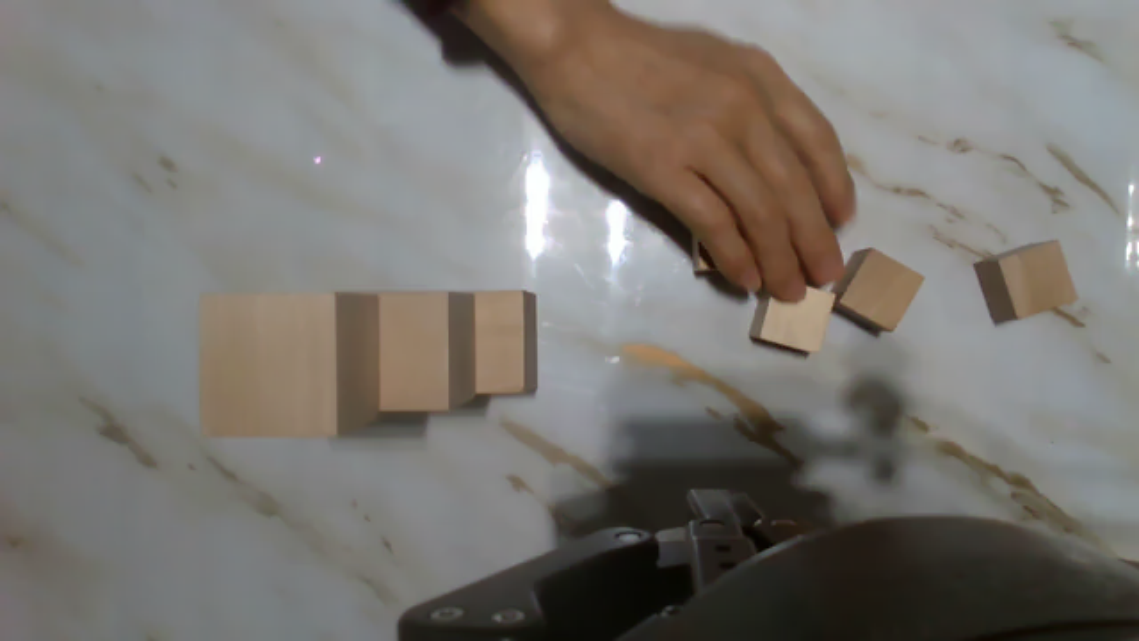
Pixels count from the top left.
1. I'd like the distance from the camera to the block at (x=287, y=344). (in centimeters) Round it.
27 cm.
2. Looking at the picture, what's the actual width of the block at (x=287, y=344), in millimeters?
62 mm.
